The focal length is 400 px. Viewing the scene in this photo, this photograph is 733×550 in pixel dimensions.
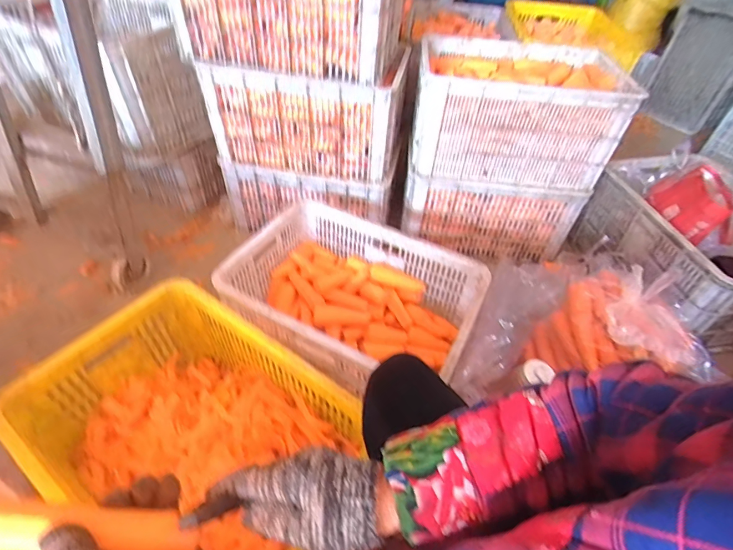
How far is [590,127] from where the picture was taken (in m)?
0.99

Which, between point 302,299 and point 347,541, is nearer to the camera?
point 347,541

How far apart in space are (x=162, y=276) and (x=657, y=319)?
1272 mm

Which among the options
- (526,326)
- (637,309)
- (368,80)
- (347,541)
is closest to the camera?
(347,541)

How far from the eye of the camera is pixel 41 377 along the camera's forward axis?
66.1 centimetres

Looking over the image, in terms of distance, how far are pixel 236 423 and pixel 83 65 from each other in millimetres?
806

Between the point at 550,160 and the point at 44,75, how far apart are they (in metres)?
1.39

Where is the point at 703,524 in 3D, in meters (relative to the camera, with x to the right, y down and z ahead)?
(0.129, 0.096, 0.152)

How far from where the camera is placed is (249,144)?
3.667ft

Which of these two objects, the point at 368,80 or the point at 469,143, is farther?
the point at 469,143

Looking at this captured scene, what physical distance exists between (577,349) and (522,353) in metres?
0.15

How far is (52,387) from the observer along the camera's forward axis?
69.0 cm

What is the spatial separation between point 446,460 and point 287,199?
41.51 inches

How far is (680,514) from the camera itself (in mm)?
159

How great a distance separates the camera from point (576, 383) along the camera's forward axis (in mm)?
330

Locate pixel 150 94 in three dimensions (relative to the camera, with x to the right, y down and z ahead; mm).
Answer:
(-577, -481, 1057)

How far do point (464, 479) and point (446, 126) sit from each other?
0.90 metres

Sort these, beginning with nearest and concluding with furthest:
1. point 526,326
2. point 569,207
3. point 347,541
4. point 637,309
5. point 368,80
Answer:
point 347,541
point 637,309
point 368,80
point 526,326
point 569,207

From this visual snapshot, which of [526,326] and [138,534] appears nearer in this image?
[138,534]

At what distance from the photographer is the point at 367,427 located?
54.4 centimetres

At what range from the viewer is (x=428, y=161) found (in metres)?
1.09

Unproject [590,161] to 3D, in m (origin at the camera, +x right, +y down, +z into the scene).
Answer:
(0.591, -0.298, 1.046)

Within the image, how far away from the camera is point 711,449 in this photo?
0.20 metres
